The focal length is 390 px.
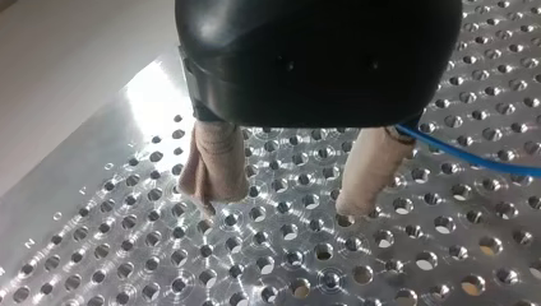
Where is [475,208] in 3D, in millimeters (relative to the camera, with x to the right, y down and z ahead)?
(93, 20, 180)

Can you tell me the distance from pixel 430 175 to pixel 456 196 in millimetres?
16

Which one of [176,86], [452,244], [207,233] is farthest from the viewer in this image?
[176,86]

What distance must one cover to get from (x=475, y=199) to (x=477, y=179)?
1.2 cm

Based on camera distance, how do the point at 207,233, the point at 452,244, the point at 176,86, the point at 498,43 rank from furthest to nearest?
the point at 176,86, the point at 498,43, the point at 207,233, the point at 452,244

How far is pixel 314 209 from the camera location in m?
0.196

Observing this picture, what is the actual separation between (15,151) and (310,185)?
208 millimetres

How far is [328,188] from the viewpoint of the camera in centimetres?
20.1

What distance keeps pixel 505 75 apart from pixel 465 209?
9.5 centimetres

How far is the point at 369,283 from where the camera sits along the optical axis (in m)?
0.169

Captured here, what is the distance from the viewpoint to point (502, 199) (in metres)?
0.180

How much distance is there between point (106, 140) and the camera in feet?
0.833

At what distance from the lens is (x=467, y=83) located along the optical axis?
0.225 m

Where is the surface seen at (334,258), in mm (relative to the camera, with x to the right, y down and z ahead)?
(28, 43, 179)

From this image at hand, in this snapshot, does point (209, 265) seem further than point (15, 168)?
No

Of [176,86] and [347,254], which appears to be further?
[176,86]

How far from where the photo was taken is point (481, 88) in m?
0.221

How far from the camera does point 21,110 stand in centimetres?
29.5

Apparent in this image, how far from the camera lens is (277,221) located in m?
0.196

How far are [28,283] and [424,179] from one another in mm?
210

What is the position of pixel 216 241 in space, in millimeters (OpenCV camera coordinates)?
(-30, 39, 196)

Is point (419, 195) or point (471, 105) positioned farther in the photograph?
point (471, 105)
